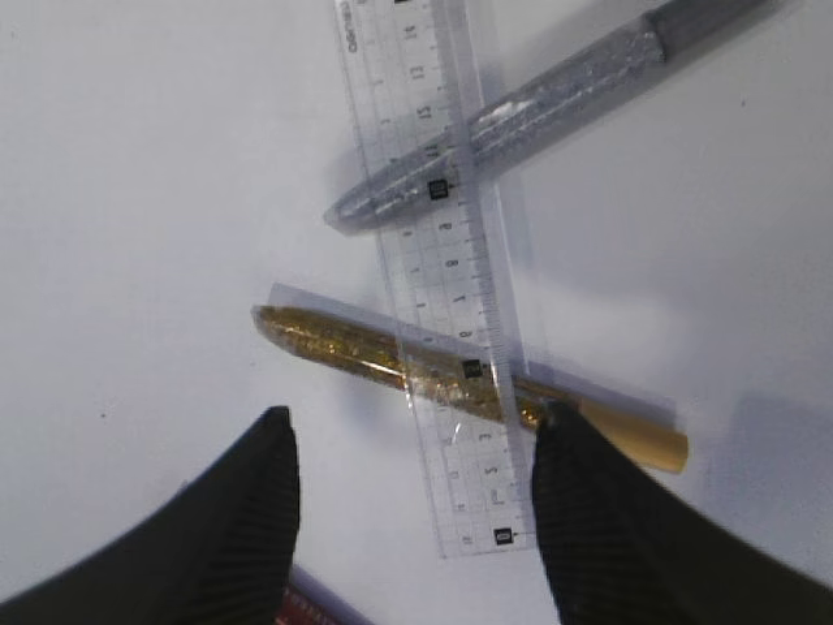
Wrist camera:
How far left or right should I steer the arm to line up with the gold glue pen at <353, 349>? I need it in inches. Left by 0.6 in.
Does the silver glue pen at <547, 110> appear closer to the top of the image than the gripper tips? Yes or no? Yes.
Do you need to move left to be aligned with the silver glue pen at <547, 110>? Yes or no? No.
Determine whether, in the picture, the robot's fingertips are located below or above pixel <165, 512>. Above.
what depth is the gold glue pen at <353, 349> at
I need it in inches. Approx. 7.3 in.
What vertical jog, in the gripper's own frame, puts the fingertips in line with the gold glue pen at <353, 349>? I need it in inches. Down by 0.8 in.
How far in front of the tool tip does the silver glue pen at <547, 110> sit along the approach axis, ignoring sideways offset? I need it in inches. Approx. 2.8 in.
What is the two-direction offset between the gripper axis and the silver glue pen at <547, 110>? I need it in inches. Right by 1.4 in / up by 1.8 in.
